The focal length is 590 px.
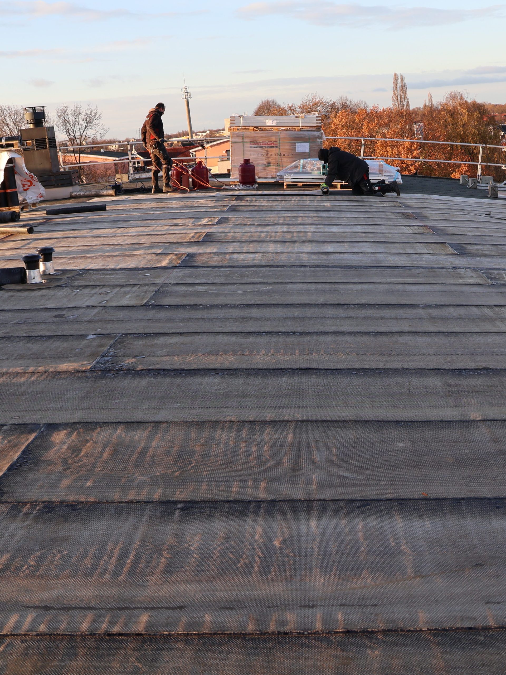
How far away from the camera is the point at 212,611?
182 cm

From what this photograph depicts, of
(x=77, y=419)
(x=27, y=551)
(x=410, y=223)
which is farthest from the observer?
(x=410, y=223)

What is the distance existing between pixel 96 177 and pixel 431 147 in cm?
3429

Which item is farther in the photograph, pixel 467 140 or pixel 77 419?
pixel 467 140

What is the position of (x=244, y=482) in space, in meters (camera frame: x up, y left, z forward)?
(-0.60, 0.04, 2.44)

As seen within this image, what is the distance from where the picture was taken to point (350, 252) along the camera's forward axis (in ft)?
21.3

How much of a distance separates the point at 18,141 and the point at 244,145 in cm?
532

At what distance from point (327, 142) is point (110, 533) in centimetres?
5640

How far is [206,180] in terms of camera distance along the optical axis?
12844 mm

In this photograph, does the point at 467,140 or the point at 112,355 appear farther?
the point at 467,140

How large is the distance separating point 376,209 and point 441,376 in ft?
22.3

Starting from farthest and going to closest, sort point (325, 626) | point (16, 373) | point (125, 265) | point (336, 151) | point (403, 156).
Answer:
point (403, 156)
point (336, 151)
point (125, 265)
point (16, 373)
point (325, 626)

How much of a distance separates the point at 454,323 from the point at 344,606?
9.43 feet

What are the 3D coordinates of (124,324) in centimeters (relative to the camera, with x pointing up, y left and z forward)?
(9, 94, 436)

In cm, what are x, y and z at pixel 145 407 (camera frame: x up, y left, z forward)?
(-36, 56, 310)

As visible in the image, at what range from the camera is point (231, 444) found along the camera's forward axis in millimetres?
2719

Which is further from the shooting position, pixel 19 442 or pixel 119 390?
pixel 119 390

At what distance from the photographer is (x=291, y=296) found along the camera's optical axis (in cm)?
493

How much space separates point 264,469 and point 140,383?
3.78ft

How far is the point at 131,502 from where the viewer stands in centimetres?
233

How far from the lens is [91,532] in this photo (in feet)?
7.14

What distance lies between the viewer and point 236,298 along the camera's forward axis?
16.2 ft

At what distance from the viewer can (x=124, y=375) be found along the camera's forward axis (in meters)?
3.49
